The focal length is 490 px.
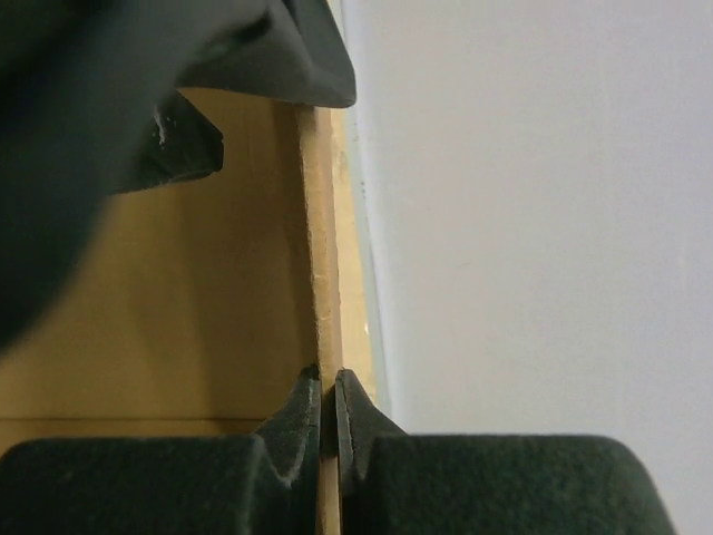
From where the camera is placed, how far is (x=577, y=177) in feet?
1.325

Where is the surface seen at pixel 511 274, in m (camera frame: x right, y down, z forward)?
(0.145, 0.007, 0.460)

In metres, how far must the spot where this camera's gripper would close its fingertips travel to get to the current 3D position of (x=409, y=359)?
0.425

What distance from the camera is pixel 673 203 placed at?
36.3 centimetres

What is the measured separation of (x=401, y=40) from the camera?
1.596 ft

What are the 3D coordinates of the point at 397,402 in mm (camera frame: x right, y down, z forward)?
(48, 164, 586)

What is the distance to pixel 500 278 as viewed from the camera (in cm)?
46.7

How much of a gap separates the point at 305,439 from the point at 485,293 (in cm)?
41.9

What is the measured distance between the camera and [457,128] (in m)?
0.466

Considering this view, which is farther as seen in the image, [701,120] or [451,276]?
[451,276]

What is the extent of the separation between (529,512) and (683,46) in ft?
1.356

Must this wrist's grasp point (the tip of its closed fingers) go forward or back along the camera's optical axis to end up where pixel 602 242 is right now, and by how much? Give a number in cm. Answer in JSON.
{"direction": "forward", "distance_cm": 25.3}

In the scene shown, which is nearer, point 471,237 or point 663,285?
point 663,285

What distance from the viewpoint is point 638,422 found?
0.408 m

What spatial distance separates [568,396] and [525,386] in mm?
41

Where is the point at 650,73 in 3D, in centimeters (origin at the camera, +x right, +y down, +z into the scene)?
(21.2, -14.1, 35.7)

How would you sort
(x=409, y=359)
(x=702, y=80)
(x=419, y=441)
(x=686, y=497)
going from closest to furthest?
(x=419, y=441) → (x=702, y=80) → (x=686, y=497) → (x=409, y=359)

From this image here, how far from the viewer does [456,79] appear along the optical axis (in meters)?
0.456

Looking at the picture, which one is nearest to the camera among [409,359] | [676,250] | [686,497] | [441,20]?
[676,250]

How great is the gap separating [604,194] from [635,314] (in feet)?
0.327

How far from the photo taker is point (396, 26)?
0.487 m

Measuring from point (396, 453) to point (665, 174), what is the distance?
405mm

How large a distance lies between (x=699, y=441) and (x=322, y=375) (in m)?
0.389

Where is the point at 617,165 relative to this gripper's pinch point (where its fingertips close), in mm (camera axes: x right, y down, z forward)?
(210, -107, 235)

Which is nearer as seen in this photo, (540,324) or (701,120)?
(701,120)

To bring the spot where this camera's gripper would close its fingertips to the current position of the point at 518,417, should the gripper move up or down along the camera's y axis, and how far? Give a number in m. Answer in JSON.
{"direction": "down", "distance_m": 0.120}

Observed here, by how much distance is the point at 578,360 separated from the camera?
431 millimetres
